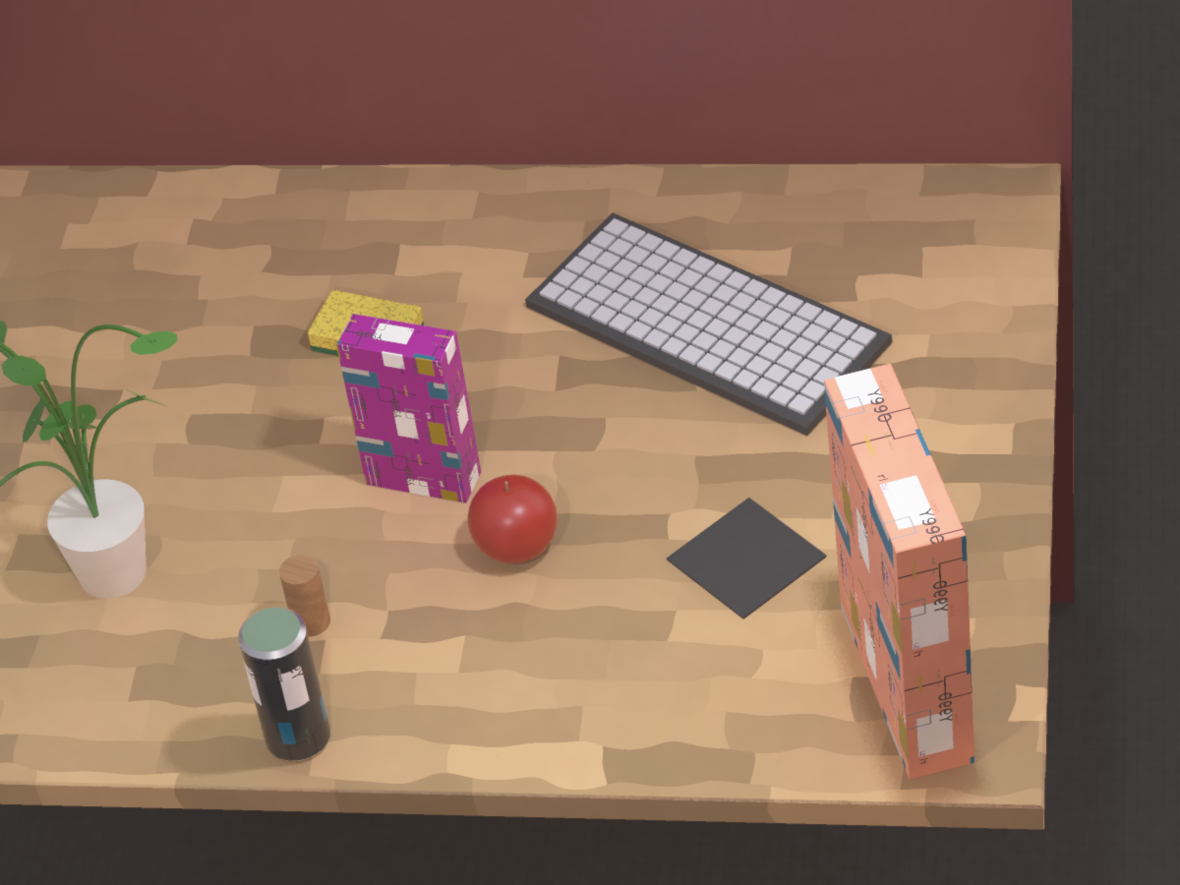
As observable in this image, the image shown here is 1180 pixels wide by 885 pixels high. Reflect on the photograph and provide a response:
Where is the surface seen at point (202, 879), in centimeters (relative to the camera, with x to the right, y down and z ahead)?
(-38.2, 43.1, 356.6)

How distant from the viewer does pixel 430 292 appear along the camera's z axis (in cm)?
322.8

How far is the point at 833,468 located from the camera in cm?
279.2

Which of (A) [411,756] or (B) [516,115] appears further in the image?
(B) [516,115]

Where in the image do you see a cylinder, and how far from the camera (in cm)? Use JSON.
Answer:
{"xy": [305, 592], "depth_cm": 292.3}

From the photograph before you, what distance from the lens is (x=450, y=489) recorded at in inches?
119.64

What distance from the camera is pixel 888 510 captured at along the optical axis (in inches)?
103.76

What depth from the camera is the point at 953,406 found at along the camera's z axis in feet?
10.065

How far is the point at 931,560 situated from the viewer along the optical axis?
8.604 feet

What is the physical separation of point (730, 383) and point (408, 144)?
43.4 centimetres

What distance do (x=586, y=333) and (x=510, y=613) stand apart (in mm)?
320

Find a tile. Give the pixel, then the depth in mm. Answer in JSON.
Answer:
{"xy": [746, 558], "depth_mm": 2970}

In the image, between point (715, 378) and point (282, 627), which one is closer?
point (282, 627)

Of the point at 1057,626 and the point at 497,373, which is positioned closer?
the point at 497,373

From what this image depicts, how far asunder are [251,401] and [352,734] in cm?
39.5

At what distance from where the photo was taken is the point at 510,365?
3155 millimetres

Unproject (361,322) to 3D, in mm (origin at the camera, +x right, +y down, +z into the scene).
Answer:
(-187, -99, 2965)

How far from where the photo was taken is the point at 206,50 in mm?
3272

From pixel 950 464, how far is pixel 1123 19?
1.433 m
